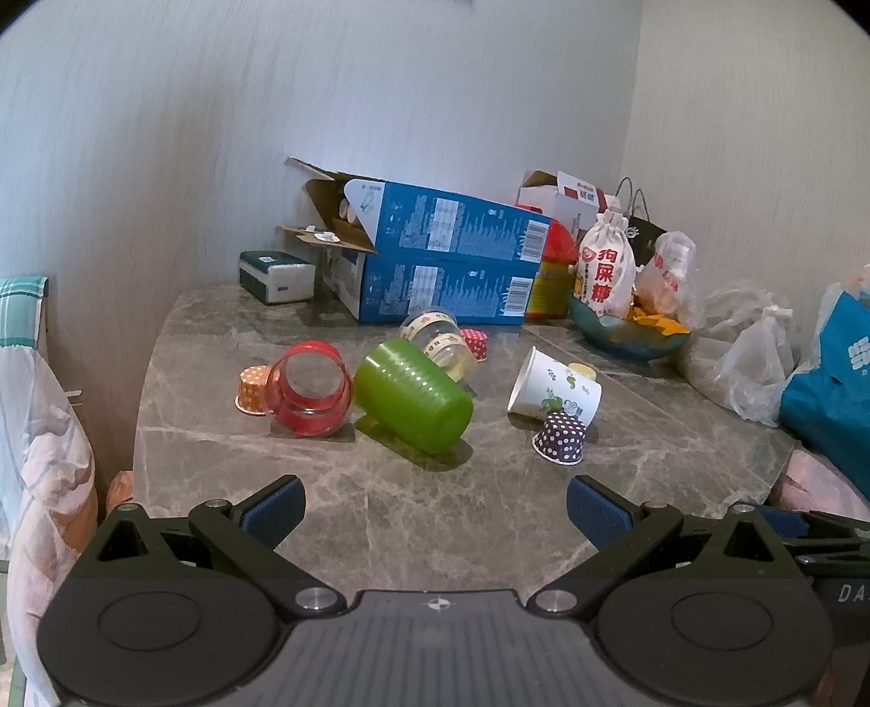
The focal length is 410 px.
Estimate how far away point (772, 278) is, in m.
0.720
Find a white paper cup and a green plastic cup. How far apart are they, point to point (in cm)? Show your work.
White paper cup: at (548, 386), depth ≈ 37.8 cm
Green plastic cup: at (400, 386), depth ≈ 31.5 cm
Gap in the image plane ≈ 13.5 cm
Depth gap = 37.8 − 31.5 = 6.3 cm
Total distance = √(gap in the image plane² + depth gap²) = √(13.5² + 6.3²) = 14.9 cm
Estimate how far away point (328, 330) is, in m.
0.543
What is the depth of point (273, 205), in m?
0.662
